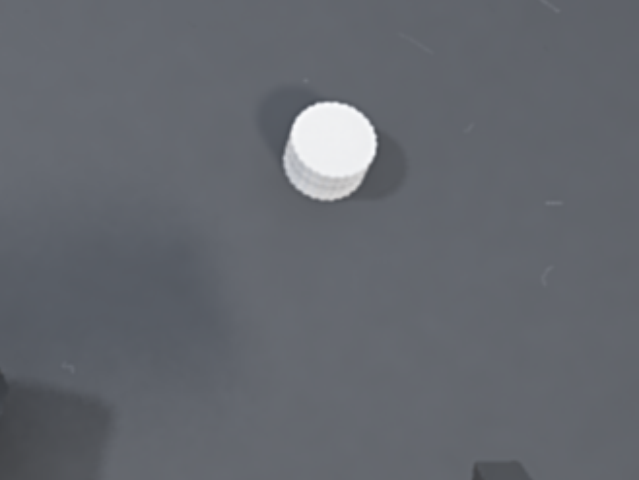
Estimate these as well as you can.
Need to know the nearer one: pixel (540, 206) or pixel (286, 453). Tell me briefly.
Pixel (286, 453).

What depth does the camera see pixel (49, 341) at? No need to be exact. Tell me briefly.
It's 21 centimetres away.

Estimate the distance from the camera to the cap near (329, 150). No need to be exact. Tell me briefly.
Roughly 23 centimetres.

